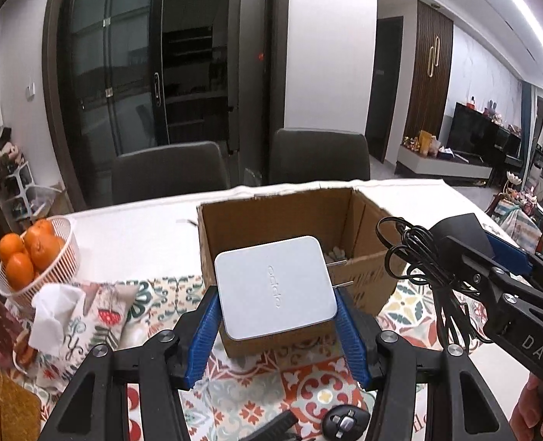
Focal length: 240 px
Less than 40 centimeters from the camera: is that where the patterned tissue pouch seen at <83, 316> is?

yes

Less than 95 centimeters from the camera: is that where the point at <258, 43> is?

no

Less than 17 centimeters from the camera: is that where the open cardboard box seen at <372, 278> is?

no

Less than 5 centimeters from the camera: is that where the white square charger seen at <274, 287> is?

no

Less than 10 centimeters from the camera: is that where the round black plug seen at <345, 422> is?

no

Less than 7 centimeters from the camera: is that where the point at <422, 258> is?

no

